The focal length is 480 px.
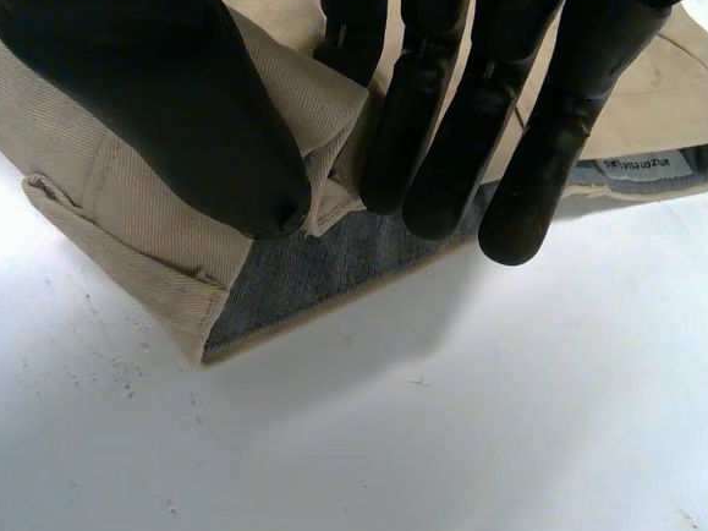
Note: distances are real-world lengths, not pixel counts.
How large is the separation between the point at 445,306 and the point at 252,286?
0.066 meters

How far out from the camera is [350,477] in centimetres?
13.4

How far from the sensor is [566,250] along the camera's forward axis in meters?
0.196

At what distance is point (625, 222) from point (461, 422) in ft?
0.423

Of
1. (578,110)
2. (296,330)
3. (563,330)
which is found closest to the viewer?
(578,110)

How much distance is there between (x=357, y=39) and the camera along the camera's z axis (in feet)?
0.443

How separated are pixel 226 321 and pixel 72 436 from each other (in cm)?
4.6

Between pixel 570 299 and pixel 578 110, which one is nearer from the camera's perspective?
pixel 578 110

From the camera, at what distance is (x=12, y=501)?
4.34 inches

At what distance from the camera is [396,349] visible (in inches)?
6.04

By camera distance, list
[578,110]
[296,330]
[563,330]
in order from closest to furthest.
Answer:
[578,110] → [296,330] → [563,330]

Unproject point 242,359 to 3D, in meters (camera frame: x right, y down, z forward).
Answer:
(-0.031, 0.026, 0.137)

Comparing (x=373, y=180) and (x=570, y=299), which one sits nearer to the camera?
(x=373, y=180)

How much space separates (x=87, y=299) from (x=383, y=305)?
0.086 meters

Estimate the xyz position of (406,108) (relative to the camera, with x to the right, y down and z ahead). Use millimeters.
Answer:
(14, -43, 129)

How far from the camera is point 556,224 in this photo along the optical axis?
199 mm

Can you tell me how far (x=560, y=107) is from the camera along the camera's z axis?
4.42 inches

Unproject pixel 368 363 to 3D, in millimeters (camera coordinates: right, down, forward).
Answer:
(5, 30, 149)

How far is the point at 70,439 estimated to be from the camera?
117 mm

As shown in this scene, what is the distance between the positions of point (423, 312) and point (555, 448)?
0.205 ft

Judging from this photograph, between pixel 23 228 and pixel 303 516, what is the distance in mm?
107

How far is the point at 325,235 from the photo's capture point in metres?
0.160

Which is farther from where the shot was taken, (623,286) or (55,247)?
(623,286)
